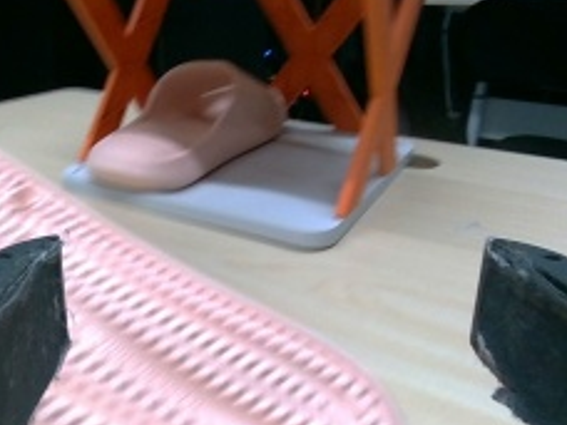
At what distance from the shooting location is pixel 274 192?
0.41 meters

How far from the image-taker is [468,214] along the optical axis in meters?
0.43

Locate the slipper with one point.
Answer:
(78, 314)

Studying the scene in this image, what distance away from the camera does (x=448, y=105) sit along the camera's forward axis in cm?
222.3

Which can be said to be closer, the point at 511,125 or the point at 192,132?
the point at 192,132

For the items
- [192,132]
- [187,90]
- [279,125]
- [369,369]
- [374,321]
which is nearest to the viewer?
[369,369]

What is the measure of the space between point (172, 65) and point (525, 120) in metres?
1.23

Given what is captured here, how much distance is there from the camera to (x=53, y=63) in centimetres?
158.0

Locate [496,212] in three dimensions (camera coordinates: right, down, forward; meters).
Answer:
(0.160, 0.000, 0.433)

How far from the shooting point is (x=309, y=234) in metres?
0.35

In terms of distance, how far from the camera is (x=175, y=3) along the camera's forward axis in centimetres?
173.5

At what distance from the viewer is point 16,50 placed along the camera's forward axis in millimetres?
1452

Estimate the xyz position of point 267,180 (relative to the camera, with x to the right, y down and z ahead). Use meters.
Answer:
(-0.014, -0.026, 0.440)

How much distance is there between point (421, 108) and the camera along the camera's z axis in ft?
7.66

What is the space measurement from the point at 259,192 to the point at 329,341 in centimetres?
16.8

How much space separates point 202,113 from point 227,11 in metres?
1.29

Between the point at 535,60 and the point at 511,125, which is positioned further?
the point at 511,125

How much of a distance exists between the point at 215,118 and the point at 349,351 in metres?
0.35
